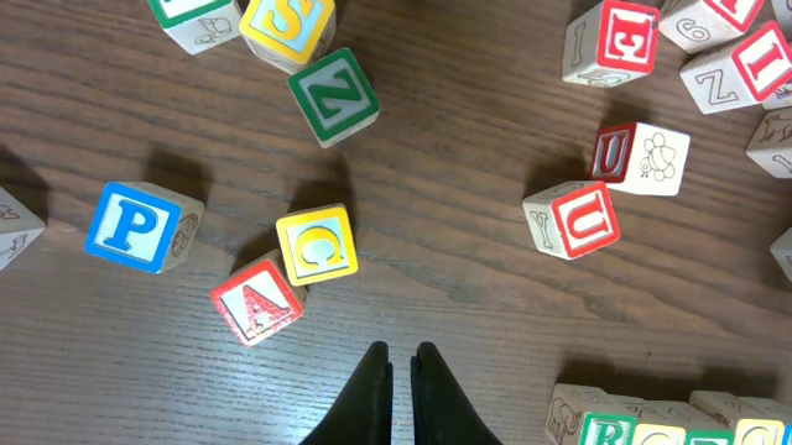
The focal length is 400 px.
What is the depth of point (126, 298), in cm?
18.9
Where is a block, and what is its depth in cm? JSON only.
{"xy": [146, 218], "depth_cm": 15.9}
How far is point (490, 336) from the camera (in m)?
0.22
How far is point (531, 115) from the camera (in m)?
0.21
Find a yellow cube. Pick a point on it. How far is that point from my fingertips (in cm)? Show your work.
Where the fingertips would meet: pixel (395, 364), depth ≈ 9.5 cm
Yellow cube: pixel (314, 230), depth ≈ 17.0 cm
Ahead = object depth − fingertip depth = 17.0 − 9.5 = 7.5 cm
Right of the fingertips ≈ -3.5 cm
Down from the fingertips ≈ -3.0 cm
Distance = √(ahead² + right² + down²) = √(7.5² + (-3.5)² + (-3.0)²) = 8.8 cm
